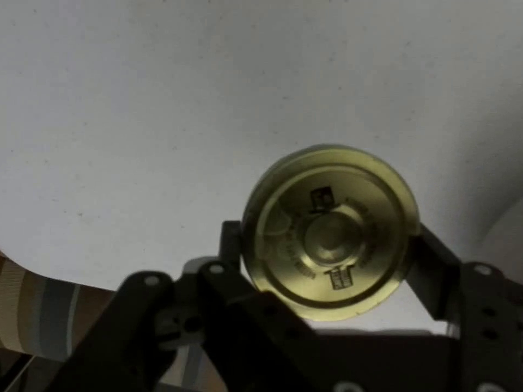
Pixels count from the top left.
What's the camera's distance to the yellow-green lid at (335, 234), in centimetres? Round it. 14 cm
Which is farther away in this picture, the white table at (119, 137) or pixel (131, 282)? The white table at (119, 137)
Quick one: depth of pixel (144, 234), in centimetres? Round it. 23 cm
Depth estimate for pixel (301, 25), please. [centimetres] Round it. 18 cm
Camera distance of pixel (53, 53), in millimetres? 186 mm
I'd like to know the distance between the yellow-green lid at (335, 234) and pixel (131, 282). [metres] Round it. 0.07 m
